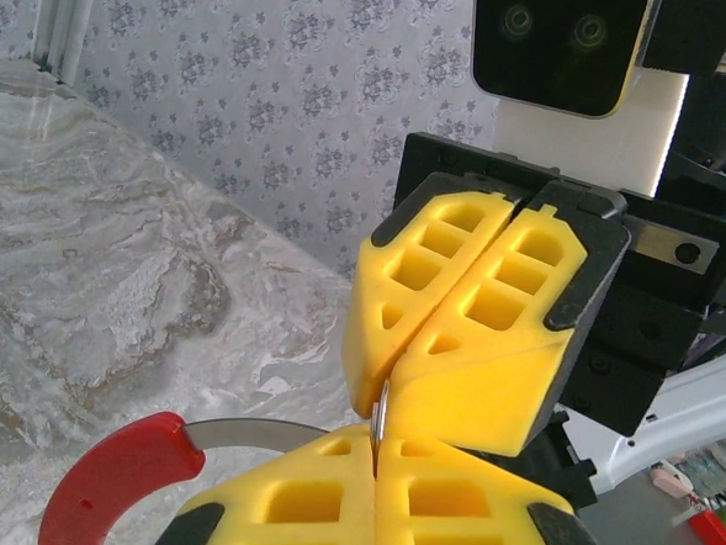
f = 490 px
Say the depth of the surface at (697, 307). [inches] The camera is 5.3 in from the surface at (697, 307).
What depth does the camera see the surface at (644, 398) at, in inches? Maybe 5.5 in.
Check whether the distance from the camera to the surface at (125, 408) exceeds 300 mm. yes
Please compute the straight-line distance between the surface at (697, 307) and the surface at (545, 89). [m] The distance is about 0.074 m.
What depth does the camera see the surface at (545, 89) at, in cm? Estimated at 13.1 cm.
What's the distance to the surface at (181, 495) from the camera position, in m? About 0.362 m.
